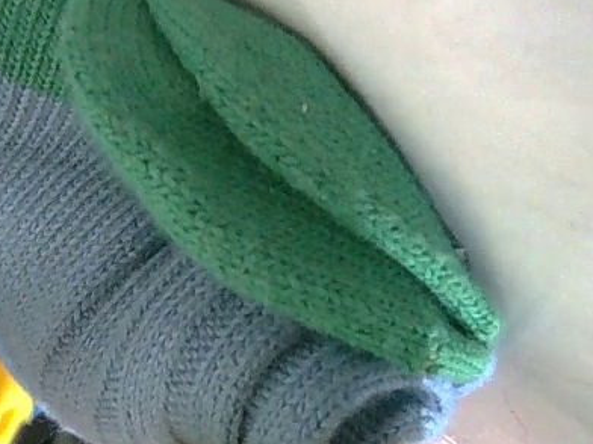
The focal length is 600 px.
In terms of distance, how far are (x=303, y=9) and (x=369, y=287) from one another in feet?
0.095

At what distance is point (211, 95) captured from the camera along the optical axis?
0.062 metres

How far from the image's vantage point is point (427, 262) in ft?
0.200

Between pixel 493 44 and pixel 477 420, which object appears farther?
pixel 477 420

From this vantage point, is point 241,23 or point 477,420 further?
point 477,420

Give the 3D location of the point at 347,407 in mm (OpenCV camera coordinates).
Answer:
(5, 19, 61)

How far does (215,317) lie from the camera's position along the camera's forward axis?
0.065 m

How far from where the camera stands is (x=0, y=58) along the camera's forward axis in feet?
0.239

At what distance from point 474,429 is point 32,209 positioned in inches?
3.26

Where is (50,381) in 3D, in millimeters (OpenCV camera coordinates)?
(-32, 21, 75)

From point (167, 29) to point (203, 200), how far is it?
0.019 metres

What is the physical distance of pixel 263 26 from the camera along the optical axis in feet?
0.211

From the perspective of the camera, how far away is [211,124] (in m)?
0.064

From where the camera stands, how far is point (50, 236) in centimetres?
7.1

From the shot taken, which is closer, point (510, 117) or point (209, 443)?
point (510, 117)

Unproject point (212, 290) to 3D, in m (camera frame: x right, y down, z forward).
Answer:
(-0.009, 0.008, 0.066)

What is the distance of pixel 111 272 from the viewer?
0.229 feet

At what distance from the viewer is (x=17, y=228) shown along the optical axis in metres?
0.072

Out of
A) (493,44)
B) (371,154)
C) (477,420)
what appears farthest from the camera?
(477,420)

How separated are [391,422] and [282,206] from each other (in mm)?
28

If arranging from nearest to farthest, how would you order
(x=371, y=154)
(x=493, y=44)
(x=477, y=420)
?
(x=493, y=44)
(x=371, y=154)
(x=477, y=420)

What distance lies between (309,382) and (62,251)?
0.034 m

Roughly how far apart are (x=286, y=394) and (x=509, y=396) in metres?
0.038
